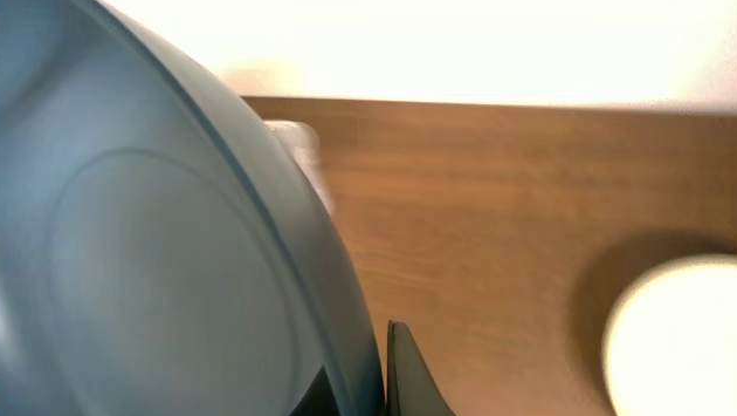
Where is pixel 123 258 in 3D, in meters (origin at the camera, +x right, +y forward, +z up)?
(-0.085, 0.130, -0.017)

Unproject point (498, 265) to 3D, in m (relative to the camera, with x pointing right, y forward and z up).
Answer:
(0.145, 0.422, -0.063)

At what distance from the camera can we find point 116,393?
143 mm

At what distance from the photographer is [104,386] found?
0.14m

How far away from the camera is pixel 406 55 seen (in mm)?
469

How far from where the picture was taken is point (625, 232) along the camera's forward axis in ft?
1.34

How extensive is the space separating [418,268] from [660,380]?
0.25m

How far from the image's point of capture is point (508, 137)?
1.583ft

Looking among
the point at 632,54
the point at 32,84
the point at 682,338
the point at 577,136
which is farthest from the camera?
the point at 577,136

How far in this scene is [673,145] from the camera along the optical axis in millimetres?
437

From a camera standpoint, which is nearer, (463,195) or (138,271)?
(138,271)

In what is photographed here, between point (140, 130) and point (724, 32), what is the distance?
48.3 cm

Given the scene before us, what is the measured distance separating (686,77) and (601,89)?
7.7 cm

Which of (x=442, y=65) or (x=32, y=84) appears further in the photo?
(x=442, y=65)

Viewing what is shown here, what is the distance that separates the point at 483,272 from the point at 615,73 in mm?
267

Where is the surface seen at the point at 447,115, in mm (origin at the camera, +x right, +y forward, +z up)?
(107, 513, 125)

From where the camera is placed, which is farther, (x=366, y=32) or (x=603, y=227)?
(x=366, y=32)

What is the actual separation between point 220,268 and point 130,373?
6.3cm

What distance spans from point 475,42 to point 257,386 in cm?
42.1

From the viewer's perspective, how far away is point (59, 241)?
136 mm

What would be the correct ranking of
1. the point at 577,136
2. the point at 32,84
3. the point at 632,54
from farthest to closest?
the point at 577,136 > the point at 632,54 > the point at 32,84

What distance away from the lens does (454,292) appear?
420 mm

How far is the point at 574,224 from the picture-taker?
1.390ft
